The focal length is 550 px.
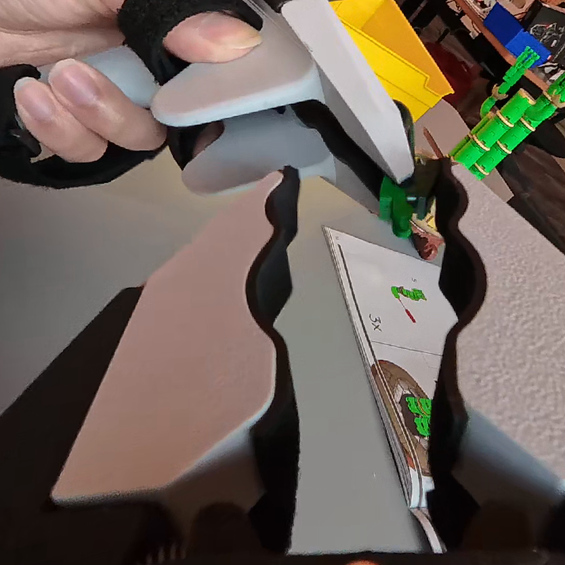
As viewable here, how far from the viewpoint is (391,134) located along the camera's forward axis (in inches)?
5.39

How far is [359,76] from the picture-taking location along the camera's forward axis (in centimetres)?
14.1

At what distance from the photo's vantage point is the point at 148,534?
0.068 meters

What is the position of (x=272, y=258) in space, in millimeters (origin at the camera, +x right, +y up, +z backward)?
(-1, 5, -104)

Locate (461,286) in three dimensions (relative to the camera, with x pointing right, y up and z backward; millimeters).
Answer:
(33, -1, -98)

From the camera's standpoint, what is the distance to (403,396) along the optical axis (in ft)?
1.061

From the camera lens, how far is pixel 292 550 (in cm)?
23.7

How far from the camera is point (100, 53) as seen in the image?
193 millimetres

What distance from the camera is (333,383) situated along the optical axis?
12.13 inches

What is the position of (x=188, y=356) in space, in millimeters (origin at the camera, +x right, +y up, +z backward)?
(-13, -10, -85)

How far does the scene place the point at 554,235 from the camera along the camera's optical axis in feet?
8.443

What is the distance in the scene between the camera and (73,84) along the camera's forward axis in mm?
185
